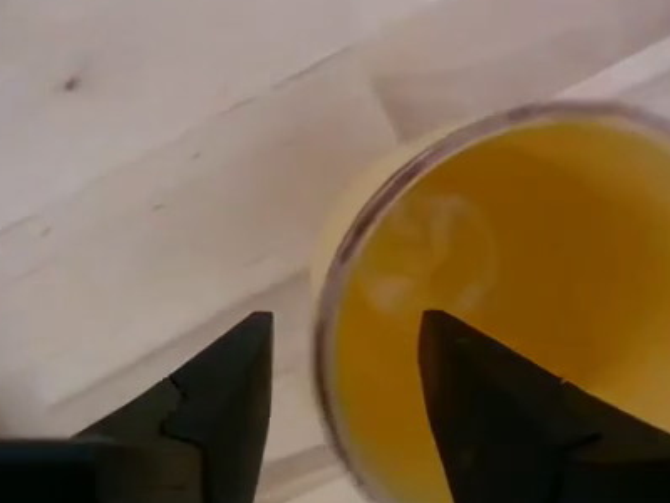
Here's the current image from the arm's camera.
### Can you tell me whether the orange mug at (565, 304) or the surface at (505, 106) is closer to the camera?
the orange mug at (565, 304)

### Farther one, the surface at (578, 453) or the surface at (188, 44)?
the surface at (188, 44)

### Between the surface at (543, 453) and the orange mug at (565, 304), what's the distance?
0.113m

